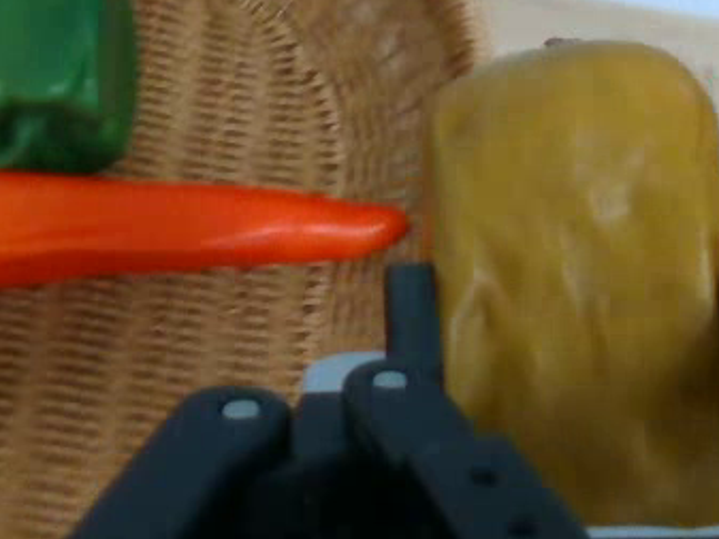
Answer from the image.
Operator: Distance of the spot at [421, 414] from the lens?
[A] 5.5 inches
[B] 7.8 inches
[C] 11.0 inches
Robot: A
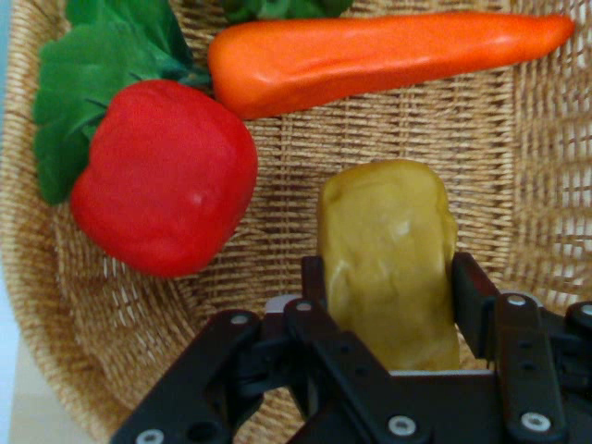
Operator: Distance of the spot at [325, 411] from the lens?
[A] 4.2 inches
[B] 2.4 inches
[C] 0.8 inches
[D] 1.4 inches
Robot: A
